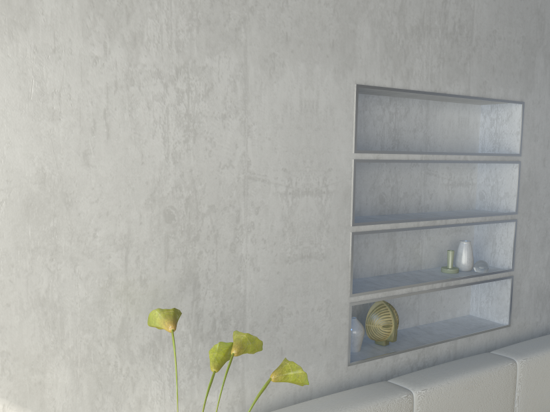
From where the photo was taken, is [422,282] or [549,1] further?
[549,1]

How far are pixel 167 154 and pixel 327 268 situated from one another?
0.68m

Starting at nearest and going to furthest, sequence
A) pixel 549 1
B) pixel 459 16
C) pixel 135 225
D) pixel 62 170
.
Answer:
pixel 62 170
pixel 135 225
pixel 459 16
pixel 549 1

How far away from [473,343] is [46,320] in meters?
1.72

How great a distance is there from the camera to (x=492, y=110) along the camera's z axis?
260 cm

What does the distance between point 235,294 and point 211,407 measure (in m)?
0.35

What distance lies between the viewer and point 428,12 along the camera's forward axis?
7.00ft

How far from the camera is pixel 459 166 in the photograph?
8.57 feet

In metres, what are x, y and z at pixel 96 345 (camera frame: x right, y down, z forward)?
(-0.48, 0.37, 1.59)

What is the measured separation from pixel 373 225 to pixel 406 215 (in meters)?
0.34

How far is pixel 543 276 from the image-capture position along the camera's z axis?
8.78 feet

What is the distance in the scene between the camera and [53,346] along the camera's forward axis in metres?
1.53

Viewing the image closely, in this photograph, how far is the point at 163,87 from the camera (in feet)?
5.34

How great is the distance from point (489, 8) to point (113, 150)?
1.60m

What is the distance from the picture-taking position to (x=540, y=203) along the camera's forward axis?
261cm

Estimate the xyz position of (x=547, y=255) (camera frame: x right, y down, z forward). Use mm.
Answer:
(1266, 228, 2680)

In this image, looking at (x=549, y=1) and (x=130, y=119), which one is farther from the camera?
(x=549, y=1)

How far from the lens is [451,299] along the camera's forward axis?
266 centimetres

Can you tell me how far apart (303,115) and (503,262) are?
1278 mm

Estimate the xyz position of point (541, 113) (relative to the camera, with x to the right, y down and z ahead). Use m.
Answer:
(1.17, -0.41, 2.55)

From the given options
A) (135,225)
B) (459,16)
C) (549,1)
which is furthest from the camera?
(549,1)

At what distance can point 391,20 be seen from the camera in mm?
2044

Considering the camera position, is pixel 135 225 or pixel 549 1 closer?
pixel 135 225
